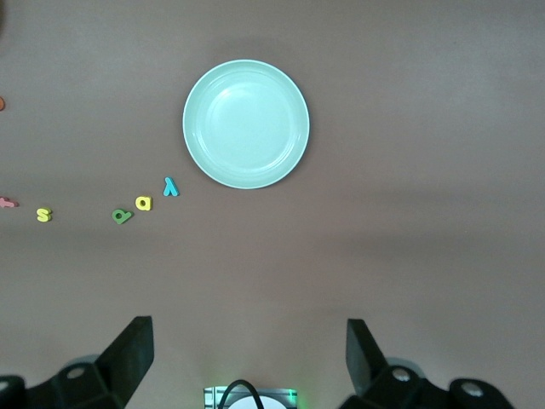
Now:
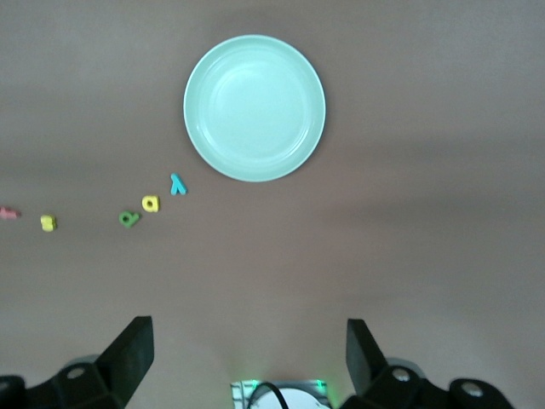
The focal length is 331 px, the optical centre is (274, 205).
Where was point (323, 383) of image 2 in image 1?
[294, 393]
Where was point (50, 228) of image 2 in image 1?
[45, 220]
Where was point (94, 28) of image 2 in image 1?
[110, 42]
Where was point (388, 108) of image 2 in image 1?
[365, 132]
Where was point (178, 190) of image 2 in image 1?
[170, 192]
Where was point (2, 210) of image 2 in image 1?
[1, 199]
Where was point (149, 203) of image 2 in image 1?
[142, 202]
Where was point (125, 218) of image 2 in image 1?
[118, 215]
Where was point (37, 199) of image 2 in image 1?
[36, 192]
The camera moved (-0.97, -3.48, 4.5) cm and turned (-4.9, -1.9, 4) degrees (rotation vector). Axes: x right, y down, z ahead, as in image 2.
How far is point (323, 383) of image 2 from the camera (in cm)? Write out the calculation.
Same point in image 1: (294, 393)
Lens distortion: small
Corrected for the turn = (294, 393) rotated by (4.9, 1.9, -4) degrees = (316, 356)
Disparity in y = 356 − 383 = -27 px
Pixels from centre = 356 − 205 = 151 px
Depth = (focal length × move down − pixels from centre × move ahead) ÷ disparity = (331 × (-3.48) − 151 × 4.5) ÷ (-27) = (-1151.88 − 679.5) ÷ (-27) = -1831.38 ÷ (-27) = 67.8 cm
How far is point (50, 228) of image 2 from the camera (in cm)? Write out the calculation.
Same point in image 1: (45, 220)
Lens distortion: small
Corrected for the turn = (45, 220) rotated by (4.9, 1.9, -4) degrees = (62, 207)
Disparity in y = 207 − 228 = -21 px
Pixels from centre = 207 − 205 = 2 px
Depth = (focal length × move down − pixels from centre × move ahead) ÷ disparity = (331 × (-3.48) − 2 × 4.5) ÷ (-21) = (-1151.88 − 9) ÷ (-21) = -1160.88 ÷ (-21) = 55.3 cm
